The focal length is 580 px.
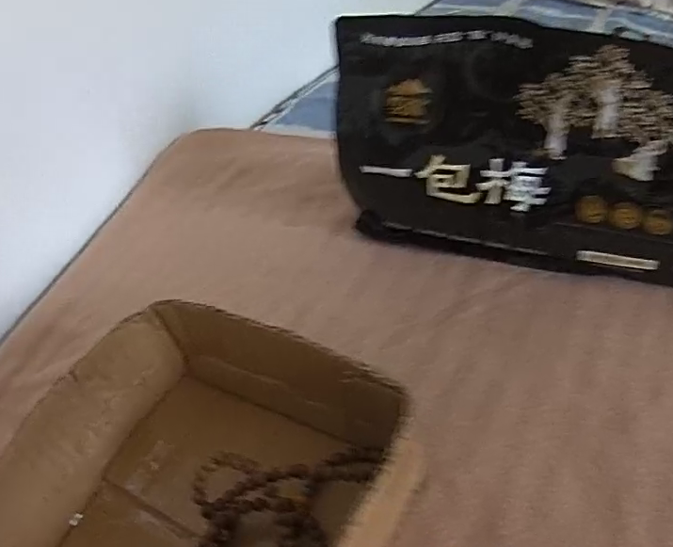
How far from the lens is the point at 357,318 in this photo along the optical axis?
348 millimetres

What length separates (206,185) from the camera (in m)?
0.503

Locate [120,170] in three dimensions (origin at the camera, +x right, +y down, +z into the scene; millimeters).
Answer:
(-199, -103, 510)

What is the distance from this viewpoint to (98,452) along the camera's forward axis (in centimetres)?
28.7

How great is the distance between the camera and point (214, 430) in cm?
29.7

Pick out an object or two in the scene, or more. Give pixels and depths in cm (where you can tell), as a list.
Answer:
- black snack bag (534, 152): 31.7 cm
- shallow cardboard box (369, 500): 18.8 cm
- brown wooden bead necklace (273, 532)

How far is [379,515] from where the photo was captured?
0.207 metres

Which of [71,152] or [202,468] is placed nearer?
[202,468]

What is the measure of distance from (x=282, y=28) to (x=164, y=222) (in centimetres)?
31.7

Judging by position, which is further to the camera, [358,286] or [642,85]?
[358,286]

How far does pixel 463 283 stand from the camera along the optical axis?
1.163 ft

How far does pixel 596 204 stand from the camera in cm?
30.9

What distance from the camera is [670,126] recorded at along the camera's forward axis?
0.901ft

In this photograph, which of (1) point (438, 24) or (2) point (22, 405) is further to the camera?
(2) point (22, 405)

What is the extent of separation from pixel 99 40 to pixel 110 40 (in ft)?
0.043

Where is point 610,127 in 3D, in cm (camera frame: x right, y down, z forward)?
(14.7, -8.8, 29.0)

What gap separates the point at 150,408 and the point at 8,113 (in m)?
0.274

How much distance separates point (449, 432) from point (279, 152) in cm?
32.2
